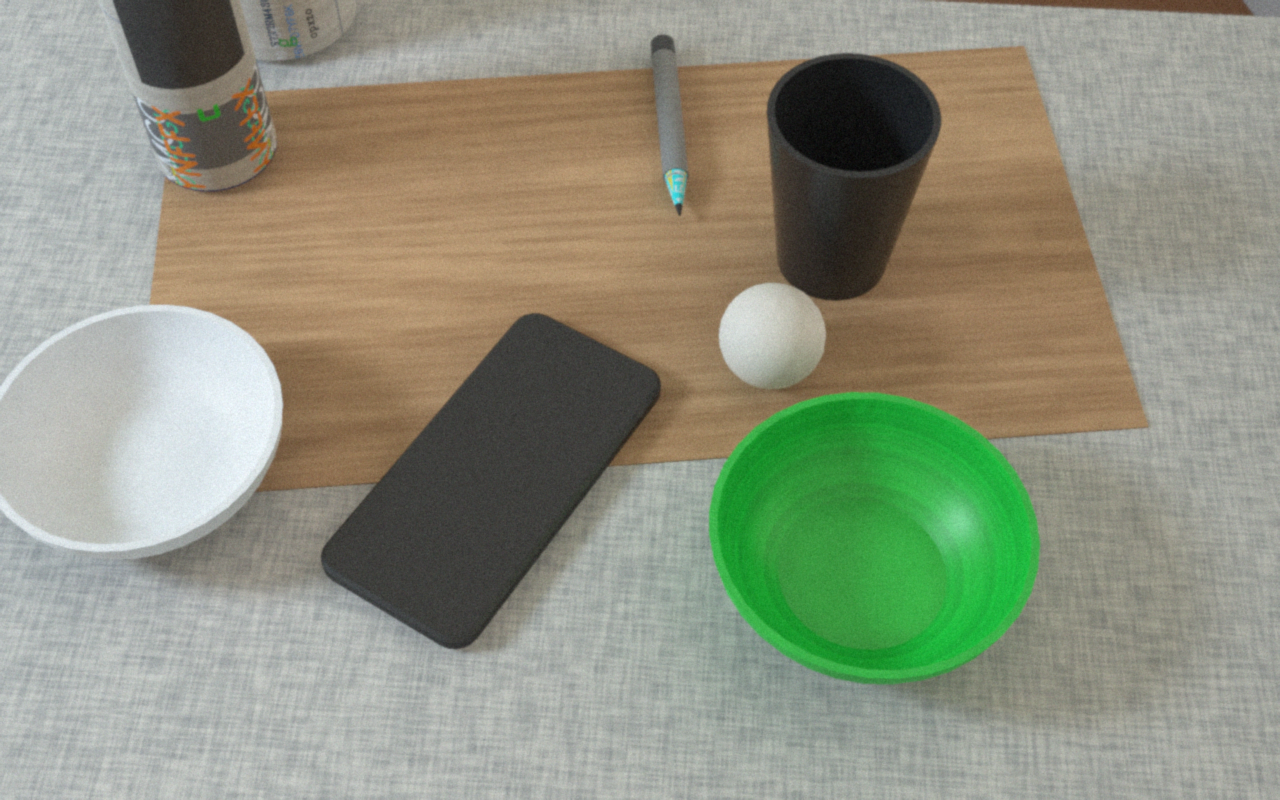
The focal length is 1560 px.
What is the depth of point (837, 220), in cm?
60.0
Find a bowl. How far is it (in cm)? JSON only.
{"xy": [136, 431], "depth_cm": 60.9}
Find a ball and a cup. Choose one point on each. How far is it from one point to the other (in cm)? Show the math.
Ball: at (772, 336), depth ≈ 59.3 cm
Cup: at (845, 132), depth ≈ 63.8 cm
Gap across the image ≈ 9.2 cm
Depth gap = 63.8 − 59.3 = 4.5 cm
Distance = √(gap across the image² + depth gap²) = √(9.2² + 4.5²) = 10.2 cm
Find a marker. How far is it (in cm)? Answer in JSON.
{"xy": [669, 117], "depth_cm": 69.6}
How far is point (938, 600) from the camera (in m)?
0.568
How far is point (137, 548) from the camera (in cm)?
54.6
